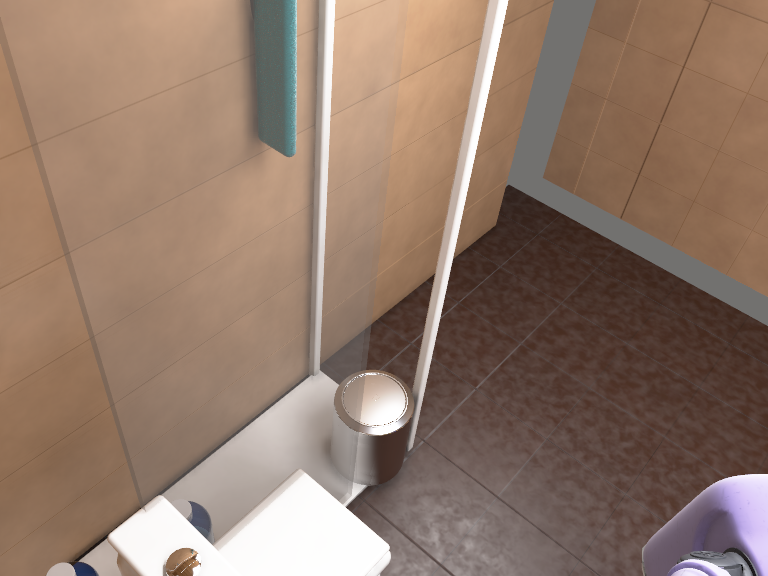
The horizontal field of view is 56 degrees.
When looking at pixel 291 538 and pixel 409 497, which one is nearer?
pixel 291 538

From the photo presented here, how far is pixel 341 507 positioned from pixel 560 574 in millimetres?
927

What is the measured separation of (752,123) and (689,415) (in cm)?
132.8

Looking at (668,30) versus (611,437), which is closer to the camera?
(611,437)

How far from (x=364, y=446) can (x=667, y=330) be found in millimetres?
1685

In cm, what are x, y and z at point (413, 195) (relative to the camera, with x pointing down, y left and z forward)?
(-36.9, -11.8, 289.1)

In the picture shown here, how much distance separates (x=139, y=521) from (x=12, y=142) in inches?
32.01

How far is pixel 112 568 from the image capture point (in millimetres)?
2352

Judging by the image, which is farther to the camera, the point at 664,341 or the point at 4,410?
the point at 664,341

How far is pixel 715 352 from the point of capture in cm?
329.5

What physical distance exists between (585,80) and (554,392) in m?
1.630

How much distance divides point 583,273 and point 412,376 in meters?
1.120

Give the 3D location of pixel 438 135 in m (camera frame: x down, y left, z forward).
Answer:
(-0.587, -0.210, 2.790)

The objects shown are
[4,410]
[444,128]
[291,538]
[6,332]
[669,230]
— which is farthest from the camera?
[669,230]

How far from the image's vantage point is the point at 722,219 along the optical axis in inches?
139.49

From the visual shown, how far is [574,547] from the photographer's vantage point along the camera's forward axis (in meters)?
2.568

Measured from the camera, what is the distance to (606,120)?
3687 mm

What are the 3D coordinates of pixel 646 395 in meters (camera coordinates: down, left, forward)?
(0.457, -1.117, 3.083)

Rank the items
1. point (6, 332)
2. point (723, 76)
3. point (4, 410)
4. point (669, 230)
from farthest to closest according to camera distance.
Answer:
point (669, 230) > point (723, 76) > point (4, 410) > point (6, 332)

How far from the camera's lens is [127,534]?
1.499 m

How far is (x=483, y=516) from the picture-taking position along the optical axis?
2620 millimetres

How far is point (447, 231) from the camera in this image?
6.566 feet

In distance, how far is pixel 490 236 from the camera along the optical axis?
3729 millimetres
